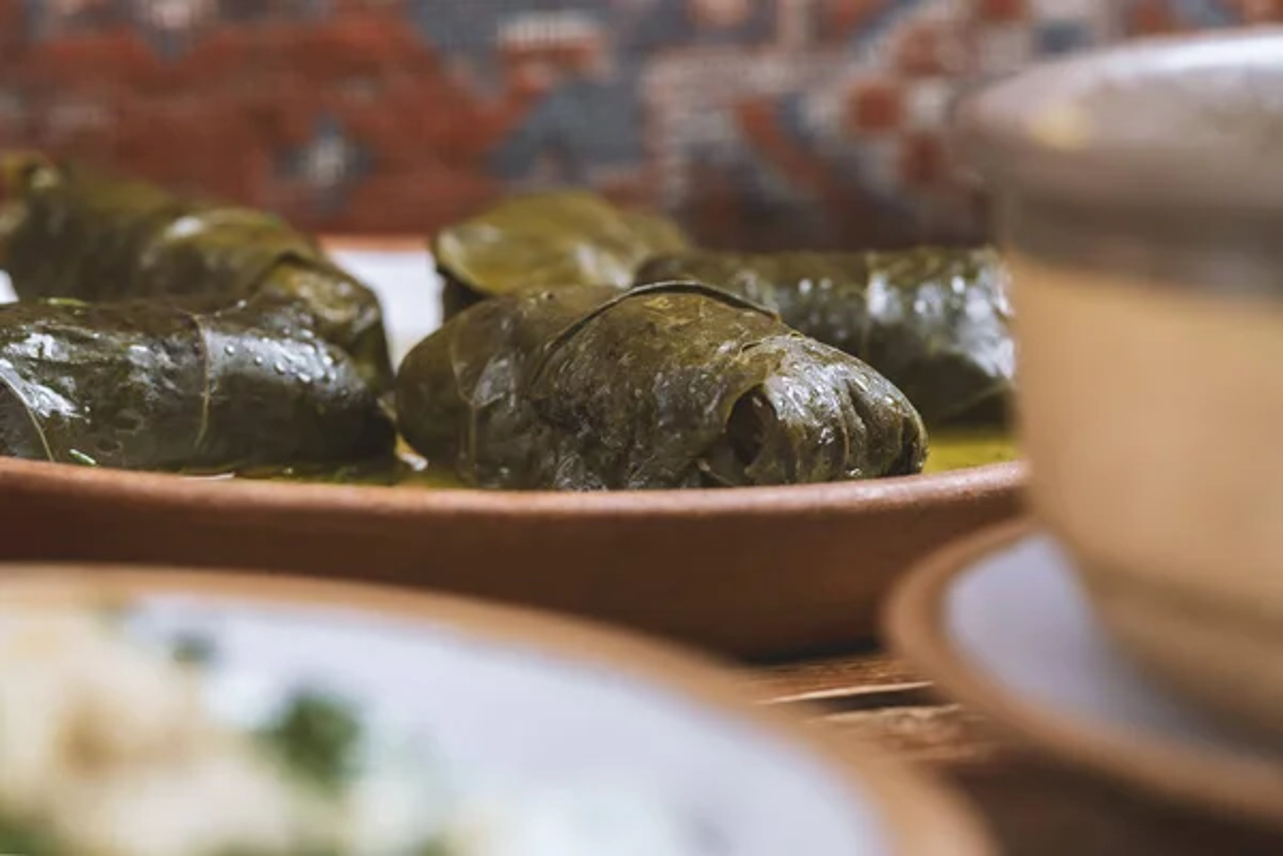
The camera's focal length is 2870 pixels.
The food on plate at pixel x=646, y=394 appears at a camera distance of 0.41 m.
